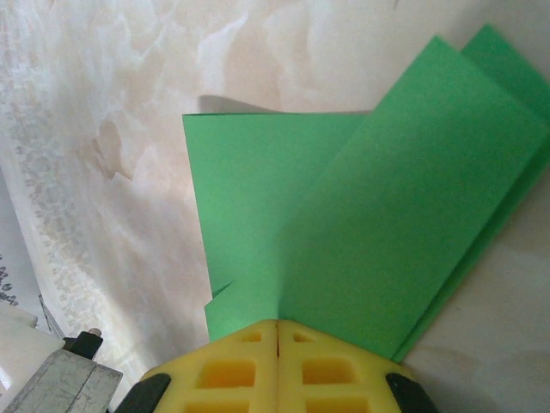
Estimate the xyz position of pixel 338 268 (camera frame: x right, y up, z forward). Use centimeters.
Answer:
(1.3, -1.2, 7.2)

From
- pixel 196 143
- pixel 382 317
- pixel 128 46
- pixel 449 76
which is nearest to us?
pixel 449 76

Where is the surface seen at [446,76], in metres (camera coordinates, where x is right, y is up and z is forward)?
(0.024, 0.019, 0.048)

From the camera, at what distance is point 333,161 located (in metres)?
0.07

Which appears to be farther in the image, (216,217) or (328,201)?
(216,217)

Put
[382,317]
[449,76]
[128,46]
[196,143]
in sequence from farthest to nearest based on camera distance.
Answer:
[128,46]
[196,143]
[382,317]
[449,76]

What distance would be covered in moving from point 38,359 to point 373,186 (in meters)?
0.11

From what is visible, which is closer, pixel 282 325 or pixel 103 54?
pixel 282 325

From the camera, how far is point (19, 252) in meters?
0.61

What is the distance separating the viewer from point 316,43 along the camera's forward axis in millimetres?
62

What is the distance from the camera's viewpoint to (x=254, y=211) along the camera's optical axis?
86 mm

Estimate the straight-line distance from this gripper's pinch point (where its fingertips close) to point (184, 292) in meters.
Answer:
0.06

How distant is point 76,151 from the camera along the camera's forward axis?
0.19m

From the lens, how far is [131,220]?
15.7 cm

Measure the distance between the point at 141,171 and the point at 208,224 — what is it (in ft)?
0.17

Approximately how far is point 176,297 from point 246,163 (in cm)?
8.4

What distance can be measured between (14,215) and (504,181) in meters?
0.74

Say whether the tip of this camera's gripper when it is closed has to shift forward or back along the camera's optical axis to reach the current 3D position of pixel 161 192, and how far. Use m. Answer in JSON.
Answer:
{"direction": "forward", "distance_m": 0.033}

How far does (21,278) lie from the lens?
61.8 cm

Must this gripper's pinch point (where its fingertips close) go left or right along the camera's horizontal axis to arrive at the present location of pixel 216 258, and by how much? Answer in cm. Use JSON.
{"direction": "left", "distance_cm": 1.9}

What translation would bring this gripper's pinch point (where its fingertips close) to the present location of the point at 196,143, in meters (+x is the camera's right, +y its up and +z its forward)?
(-0.023, 0.054, 0.002)

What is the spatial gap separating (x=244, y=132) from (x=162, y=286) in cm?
9.8

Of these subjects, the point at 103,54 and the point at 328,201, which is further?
the point at 103,54

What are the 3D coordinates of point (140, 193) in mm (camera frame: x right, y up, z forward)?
(-56, 7, 141)

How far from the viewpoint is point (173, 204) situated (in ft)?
0.40

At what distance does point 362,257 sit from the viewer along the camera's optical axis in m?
0.07

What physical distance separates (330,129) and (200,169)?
0.152ft
